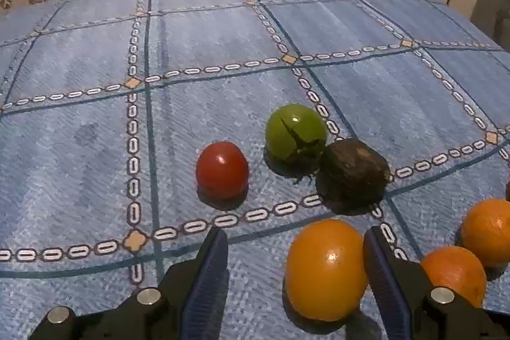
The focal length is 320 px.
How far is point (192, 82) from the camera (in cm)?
22.6
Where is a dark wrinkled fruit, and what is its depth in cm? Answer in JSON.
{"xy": [352, 178], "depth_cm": 15.6}
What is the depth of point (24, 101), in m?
0.185
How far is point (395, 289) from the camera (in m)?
0.080
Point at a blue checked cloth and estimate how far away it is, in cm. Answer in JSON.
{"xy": [85, 103], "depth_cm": 19.6}
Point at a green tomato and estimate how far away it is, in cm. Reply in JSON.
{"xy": [294, 133], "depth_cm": 16.7}
